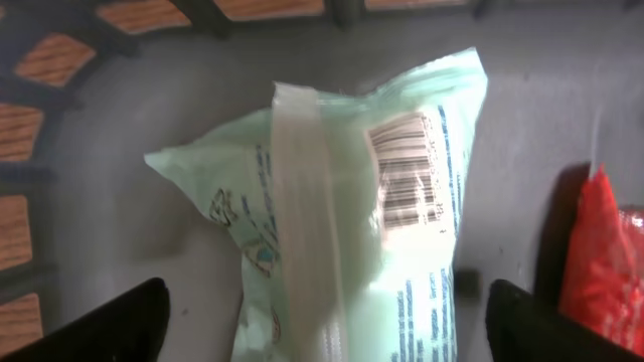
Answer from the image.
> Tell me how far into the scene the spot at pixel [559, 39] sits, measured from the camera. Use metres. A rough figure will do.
0.09m
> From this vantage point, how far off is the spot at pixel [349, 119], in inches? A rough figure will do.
3in
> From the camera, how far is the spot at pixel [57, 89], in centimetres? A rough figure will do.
9cm
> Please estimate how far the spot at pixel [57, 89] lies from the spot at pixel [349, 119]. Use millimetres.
86mm
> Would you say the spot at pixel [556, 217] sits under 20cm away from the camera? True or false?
True
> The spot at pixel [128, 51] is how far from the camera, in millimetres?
95mm
